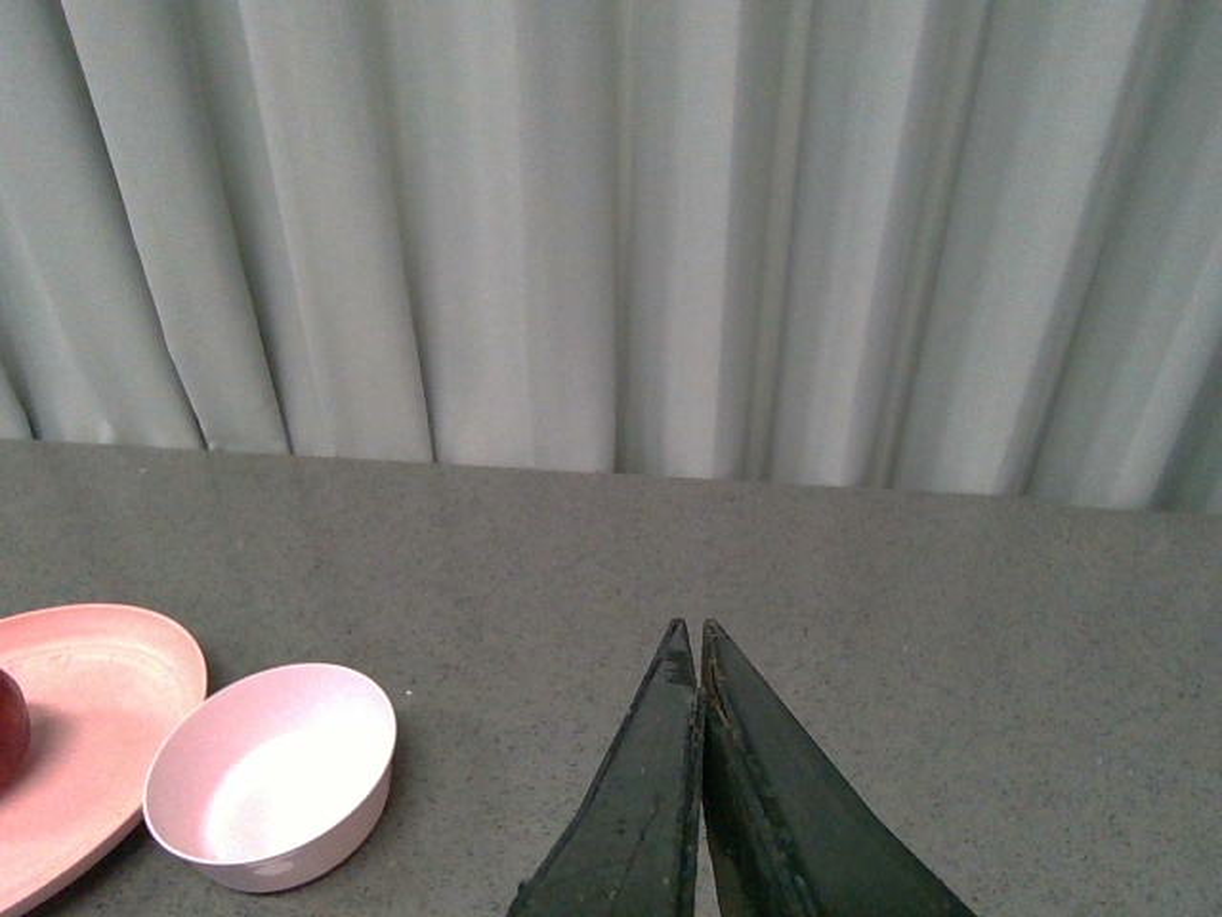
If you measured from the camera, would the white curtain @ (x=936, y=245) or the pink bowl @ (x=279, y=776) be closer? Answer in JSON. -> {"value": "pink bowl"}
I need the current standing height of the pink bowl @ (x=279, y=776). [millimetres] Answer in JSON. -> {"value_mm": 47}
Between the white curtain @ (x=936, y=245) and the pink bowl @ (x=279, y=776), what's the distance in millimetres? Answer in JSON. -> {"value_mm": 620}
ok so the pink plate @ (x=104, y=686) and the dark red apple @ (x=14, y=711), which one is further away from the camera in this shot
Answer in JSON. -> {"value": "pink plate"}
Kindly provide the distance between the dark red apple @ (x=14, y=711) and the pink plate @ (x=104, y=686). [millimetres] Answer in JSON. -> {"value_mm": 68}
